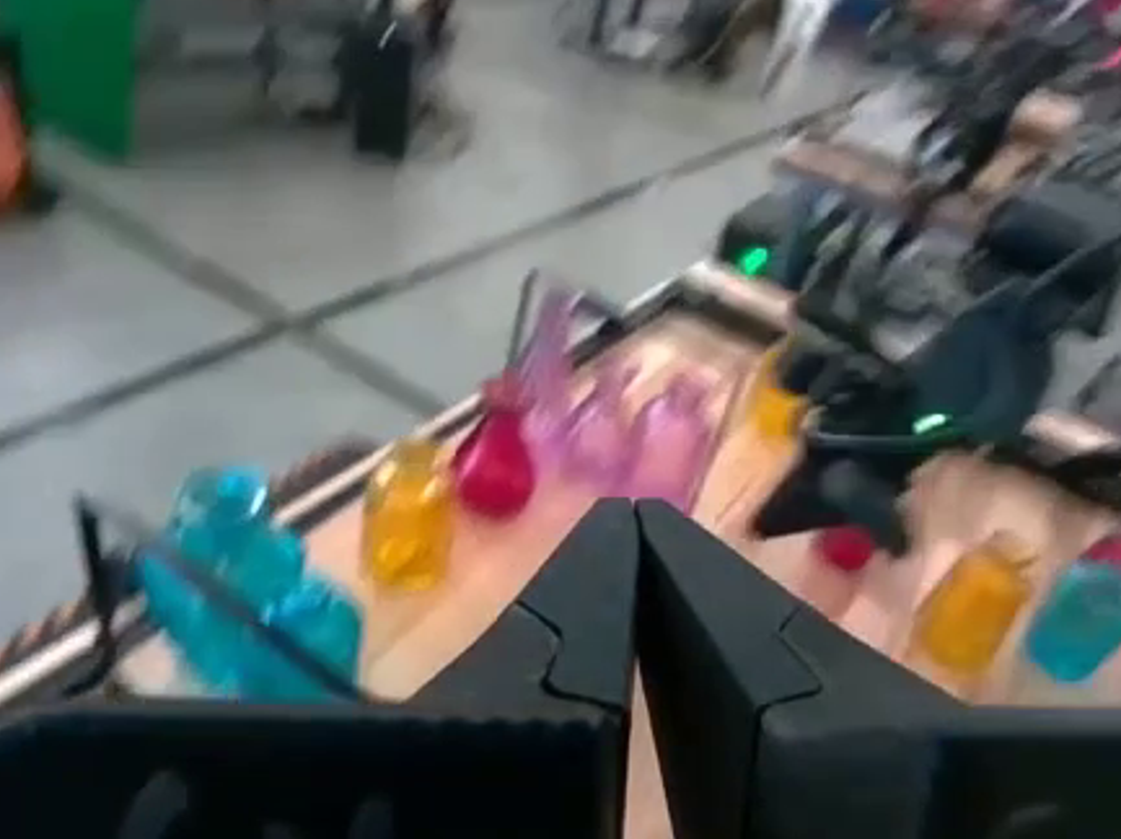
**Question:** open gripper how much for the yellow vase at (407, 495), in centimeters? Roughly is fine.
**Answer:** roughly 6 centimeters

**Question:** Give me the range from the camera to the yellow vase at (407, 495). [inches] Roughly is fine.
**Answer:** roughly 21 inches

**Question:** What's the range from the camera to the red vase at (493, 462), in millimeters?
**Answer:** roughly 624 millimeters

